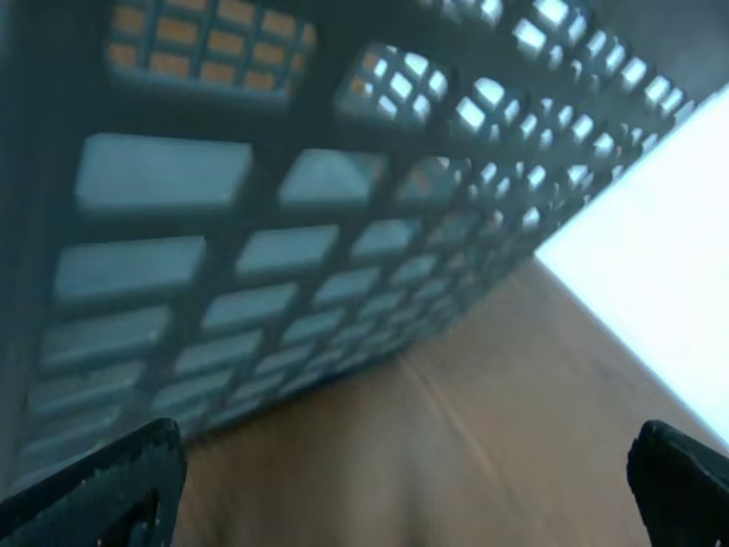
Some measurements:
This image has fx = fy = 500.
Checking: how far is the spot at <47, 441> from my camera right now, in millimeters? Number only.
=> 134
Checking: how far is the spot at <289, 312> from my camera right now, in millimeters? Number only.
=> 148
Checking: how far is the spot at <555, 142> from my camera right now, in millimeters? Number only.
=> 161
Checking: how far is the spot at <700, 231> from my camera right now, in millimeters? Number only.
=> 505
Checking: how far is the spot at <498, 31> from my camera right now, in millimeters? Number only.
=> 95
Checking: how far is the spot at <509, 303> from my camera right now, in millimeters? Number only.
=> 510
